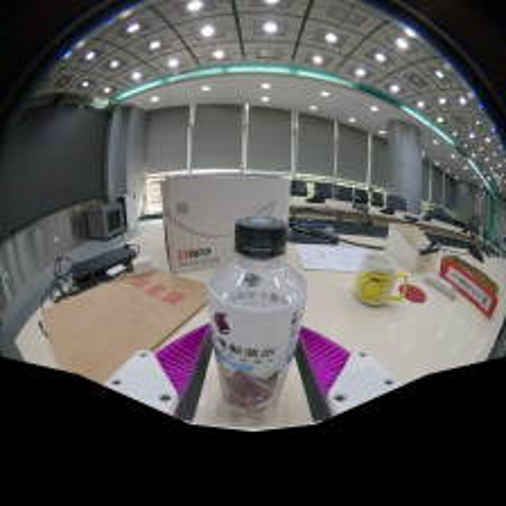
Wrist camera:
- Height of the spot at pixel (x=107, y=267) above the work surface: 1.0 inches
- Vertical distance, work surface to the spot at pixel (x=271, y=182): 8.1 inches
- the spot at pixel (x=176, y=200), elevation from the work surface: 6.7 inches
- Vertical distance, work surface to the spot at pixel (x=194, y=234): 3.6 inches
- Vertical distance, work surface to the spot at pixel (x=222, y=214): 5.2 inches
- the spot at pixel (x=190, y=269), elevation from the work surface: 0.0 inches
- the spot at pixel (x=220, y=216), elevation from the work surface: 5.0 inches
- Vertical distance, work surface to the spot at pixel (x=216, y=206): 5.9 inches
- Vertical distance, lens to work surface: 8.5 inches
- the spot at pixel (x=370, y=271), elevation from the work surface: 2.7 inches
